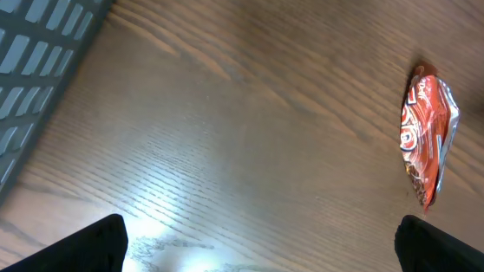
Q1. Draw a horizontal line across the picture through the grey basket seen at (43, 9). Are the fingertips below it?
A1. Yes

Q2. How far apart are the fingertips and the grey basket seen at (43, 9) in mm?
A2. Roughly 199 mm

